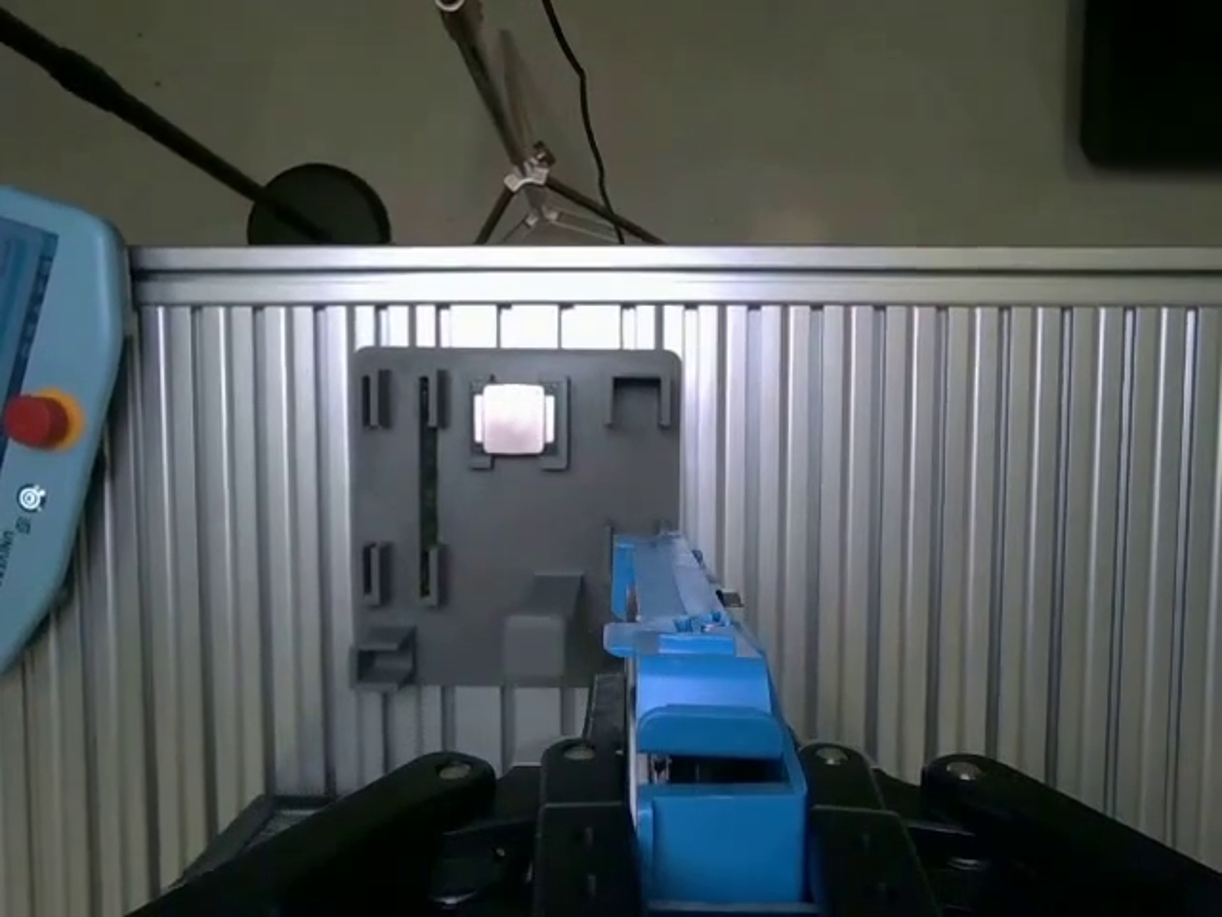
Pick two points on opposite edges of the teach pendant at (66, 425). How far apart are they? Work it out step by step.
Actual size: about 24.7 cm
Endpoints: (66, 205), (66, 600)
Size in pixels = 600 - 205 = 395 px
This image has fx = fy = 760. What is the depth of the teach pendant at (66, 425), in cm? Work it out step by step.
Distance = focal length * actual size / size in pixels = 760 * 24.7 / 395 = 47.5 cm
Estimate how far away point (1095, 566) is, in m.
0.484
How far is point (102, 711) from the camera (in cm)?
48.8
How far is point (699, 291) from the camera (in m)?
0.480
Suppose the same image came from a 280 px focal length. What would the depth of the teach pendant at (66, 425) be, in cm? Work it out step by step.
Distance = focal length * actual size / size in pixels = 280 * 24.7 / 395 = 17.5 cm
